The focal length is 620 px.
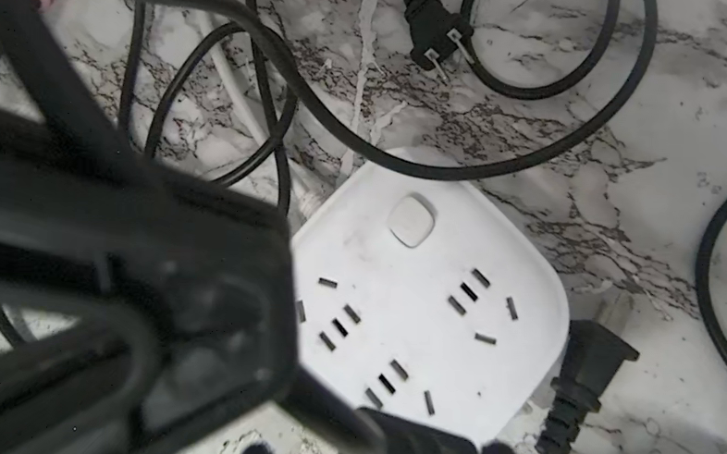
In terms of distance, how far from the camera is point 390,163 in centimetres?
26.2

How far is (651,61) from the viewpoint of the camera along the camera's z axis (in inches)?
10.15

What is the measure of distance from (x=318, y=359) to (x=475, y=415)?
59 millimetres

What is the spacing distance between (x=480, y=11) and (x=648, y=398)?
0.17 m

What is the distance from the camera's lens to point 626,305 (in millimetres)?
245

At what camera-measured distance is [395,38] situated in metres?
0.28

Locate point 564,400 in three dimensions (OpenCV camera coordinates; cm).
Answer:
(7.0, 5.5, 22.4)

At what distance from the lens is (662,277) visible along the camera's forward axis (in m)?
0.24

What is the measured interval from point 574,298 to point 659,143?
0.07 metres

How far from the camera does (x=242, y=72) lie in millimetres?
296

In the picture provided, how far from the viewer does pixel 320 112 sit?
0.28 meters

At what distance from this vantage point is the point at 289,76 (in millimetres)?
281

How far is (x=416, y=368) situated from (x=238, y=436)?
0.09 m

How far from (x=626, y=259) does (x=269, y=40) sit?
17.8cm

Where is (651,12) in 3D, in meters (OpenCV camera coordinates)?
(0.127, -0.089, 0.261)

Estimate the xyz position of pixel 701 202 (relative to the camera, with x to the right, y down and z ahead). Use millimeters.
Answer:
(135, -10, 245)

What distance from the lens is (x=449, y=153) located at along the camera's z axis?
269mm
